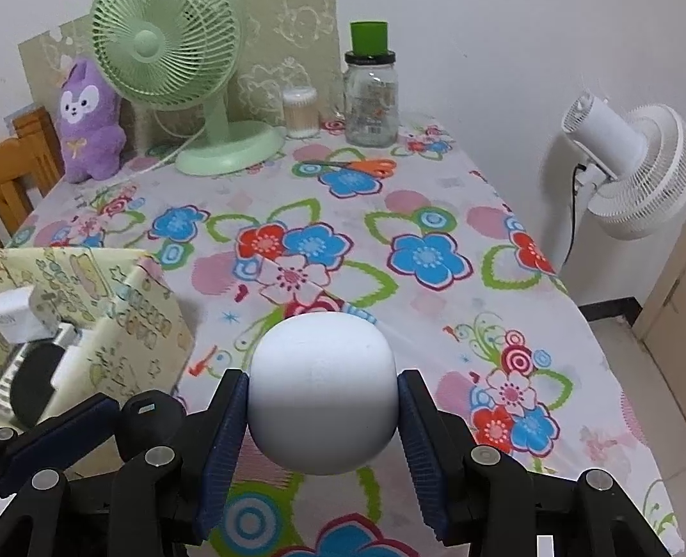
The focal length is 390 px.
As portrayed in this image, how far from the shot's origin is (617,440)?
216 mm

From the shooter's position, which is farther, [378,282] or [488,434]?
[378,282]

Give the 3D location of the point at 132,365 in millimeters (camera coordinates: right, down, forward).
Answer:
(-128, 54, 213)

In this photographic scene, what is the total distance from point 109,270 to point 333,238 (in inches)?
8.69

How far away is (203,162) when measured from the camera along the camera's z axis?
52.5 centimetres

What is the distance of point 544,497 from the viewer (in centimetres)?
6.8

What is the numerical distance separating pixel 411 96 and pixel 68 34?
64.2 cm

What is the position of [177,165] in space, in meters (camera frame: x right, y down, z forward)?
(-0.252, -0.175, 0.549)

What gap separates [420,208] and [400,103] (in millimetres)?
329

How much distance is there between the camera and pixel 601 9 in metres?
0.52

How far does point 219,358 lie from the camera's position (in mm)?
290

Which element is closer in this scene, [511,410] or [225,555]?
[225,555]

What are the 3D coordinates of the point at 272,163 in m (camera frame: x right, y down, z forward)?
(-0.098, -0.164, 0.538)

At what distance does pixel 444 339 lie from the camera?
11.69 inches

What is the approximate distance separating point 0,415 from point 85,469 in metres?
0.14

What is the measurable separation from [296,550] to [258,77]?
2.170 feet

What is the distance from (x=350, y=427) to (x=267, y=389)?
2.8 cm

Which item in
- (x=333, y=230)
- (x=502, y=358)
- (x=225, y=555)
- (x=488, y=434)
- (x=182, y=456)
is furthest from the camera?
(x=333, y=230)

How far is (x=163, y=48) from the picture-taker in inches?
14.26

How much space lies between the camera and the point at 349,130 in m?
0.55

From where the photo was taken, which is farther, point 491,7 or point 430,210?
point 491,7

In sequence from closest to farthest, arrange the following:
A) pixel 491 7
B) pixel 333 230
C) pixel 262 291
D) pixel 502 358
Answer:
pixel 502 358 → pixel 262 291 → pixel 333 230 → pixel 491 7

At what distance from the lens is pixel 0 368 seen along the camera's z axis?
0.830ft
